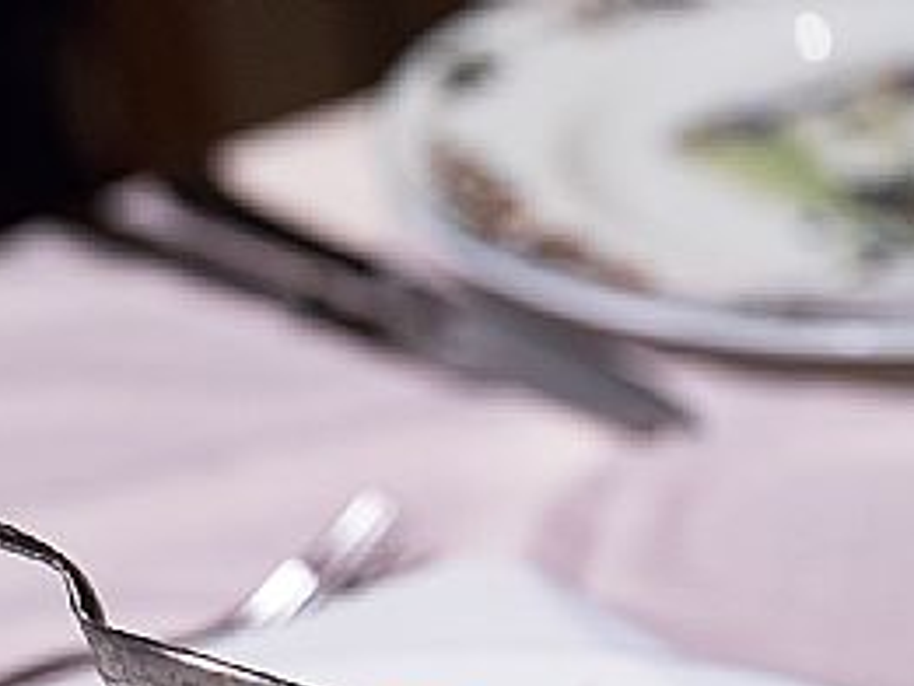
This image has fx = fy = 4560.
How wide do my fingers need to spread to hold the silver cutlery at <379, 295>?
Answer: about 0.018 m
